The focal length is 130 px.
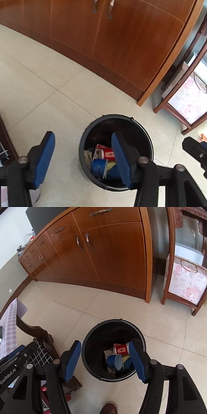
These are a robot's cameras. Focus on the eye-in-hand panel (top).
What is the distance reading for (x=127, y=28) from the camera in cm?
55.6

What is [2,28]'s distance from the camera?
991mm

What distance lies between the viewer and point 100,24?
0.604m

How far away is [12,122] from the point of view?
53.0 centimetres

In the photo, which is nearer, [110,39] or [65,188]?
[65,188]

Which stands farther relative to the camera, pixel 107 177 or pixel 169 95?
pixel 169 95

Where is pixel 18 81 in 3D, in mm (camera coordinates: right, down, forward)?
(-509, -134, 675)

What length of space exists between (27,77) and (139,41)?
0.673 m

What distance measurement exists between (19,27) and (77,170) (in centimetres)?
130.2

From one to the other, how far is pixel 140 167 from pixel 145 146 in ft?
1.255

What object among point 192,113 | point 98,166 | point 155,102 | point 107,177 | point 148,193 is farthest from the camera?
point 155,102

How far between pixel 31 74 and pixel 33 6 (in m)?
0.552

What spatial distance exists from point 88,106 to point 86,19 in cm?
48.7

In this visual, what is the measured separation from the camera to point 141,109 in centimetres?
81.0

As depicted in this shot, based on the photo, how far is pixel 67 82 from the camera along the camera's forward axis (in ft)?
2.535

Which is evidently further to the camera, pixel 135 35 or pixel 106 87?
pixel 106 87

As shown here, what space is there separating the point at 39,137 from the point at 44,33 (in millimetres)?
772

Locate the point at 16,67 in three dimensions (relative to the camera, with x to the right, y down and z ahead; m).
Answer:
(-0.578, -0.249, 0.734)

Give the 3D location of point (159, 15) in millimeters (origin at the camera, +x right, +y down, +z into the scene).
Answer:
(255, -366, 440)

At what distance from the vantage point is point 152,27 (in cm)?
49.4

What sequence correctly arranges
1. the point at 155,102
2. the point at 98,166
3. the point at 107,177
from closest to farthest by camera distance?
the point at 98,166 → the point at 107,177 → the point at 155,102

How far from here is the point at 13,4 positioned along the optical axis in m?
0.740

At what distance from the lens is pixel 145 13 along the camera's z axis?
0.464 m
